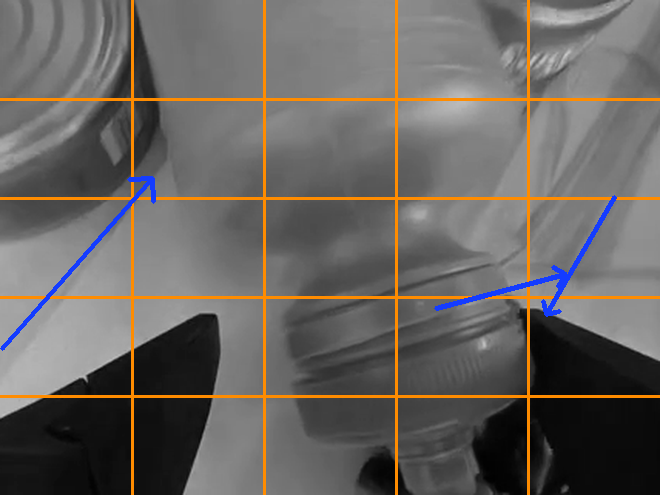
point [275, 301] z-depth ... 137mm
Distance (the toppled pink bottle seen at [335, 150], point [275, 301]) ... 60mm
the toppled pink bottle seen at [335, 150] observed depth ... 88mm
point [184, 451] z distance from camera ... 86mm
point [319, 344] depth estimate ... 95mm
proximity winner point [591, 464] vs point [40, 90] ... point [591, 464]
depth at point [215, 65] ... 96mm
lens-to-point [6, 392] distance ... 120mm
